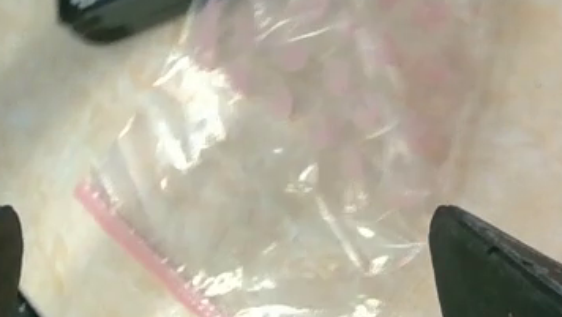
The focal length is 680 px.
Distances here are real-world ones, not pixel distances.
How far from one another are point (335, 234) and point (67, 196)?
9.07 inches

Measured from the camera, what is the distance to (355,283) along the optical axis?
459mm

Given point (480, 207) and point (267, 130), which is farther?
point (267, 130)

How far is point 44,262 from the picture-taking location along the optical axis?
54.6 centimetres

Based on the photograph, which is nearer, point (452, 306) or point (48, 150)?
point (452, 306)

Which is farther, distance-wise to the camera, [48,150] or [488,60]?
[48,150]

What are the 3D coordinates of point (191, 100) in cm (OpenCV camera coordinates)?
(-7.3, -4.8, 54.8)

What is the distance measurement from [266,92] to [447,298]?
39.7 cm

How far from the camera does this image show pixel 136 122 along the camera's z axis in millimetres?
559

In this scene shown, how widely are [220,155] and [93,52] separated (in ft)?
0.551

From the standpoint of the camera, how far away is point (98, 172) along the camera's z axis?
55.5cm

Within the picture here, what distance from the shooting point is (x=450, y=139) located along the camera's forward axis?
0.469m

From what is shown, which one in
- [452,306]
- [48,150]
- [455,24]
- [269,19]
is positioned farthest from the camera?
[48,150]

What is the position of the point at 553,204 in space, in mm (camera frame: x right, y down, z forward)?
(169, 28, 435)

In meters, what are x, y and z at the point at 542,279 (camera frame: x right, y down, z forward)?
(0.038, 0.018, 0.103)

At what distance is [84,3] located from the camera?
1.806ft

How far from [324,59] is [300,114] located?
4.7 centimetres

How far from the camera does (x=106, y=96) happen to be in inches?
22.72

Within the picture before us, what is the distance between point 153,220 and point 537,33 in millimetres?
308

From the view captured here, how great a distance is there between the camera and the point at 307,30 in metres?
0.524

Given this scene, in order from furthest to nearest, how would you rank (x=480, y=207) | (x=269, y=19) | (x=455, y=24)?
(x=269, y=19), (x=455, y=24), (x=480, y=207)

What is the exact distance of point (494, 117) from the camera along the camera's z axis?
46.3 cm

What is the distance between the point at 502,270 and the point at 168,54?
489mm
